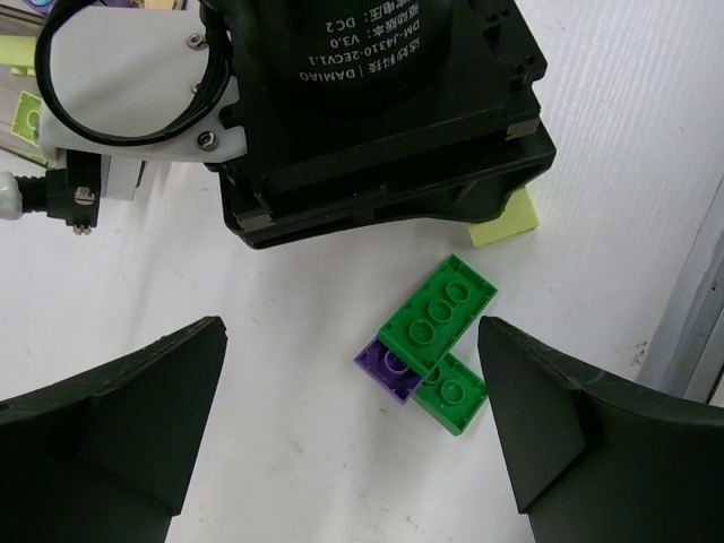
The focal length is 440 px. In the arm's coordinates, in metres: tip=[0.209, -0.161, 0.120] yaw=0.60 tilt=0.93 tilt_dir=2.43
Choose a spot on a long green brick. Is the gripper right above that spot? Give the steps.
Long green brick: pixel (428, 325)
Where the gripper would land: (402, 309)
Error right in the image: about 0.012 m
Error up in the image: about -0.008 m
Image right, in the arm's axes = (cos(yaw), sin(yaw)) = (cos(0.60), sin(0.60)) = (0.825, 0.565)
Image up, in the arm's axes = (-sin(yaw), cos(yaw)) = (-0.565, 0.825)
Move = error right * image right + error up * image up = 0.012 * (0.825, 0.565) + (-0.008) * (-0.565, 0.825) = (0.014, 0.000) m
Target = tip + move = (0.209, -0.161) + (0.014, 0.000) = (0.223, -0.161) m
Length of the move = sqrt(0.014^2 + 0.000^2) = 0.014 m
Lined up (within 0.02 m)? 0.014 < 0.02, so yes
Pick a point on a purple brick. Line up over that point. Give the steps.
Purple brick: pixel (378, 361)
Where the gripper would land: (402, 309)
Error right in the image: about -0.011 m
Error up in the image: about -0.025 m
Image right, in the arm's axes = (cos(yaw), sin(yaw)) = (cos(0.60), sin(0.60)) = (0.825, 0.565)
Image up, in the arm's axes = (-sin(yaw), cos(yaw)) = (-0.565, 0.825)
Move = error right * image right + error up * image up = -0.011 * (0.825, 0.565) + (-0.025) * (-0.565, 0.825) = (0.005, -0.027) m
Target = tip + move = (0.209, -0.161) + (0.005, -0.027) = (0.214, -0.188) m
Length of the move = sqrt(0.005^2 + (-0.027)^2) = 0.027 m
Lined up already (within 0.02 m)? 0.027 >= 0.02, so no
